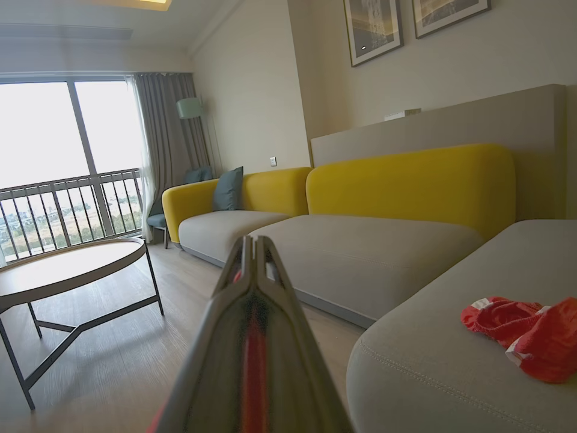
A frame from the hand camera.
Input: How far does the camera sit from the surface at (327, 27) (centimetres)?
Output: 227.2 centimetres.
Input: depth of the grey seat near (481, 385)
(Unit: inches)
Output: 19.0 inches.
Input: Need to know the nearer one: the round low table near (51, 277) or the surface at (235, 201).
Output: The round low table near (51, 277).
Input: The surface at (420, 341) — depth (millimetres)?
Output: 589 millimetres.
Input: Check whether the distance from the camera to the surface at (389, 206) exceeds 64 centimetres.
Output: Yes.
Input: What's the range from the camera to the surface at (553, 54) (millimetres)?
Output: 1360 millimetres.
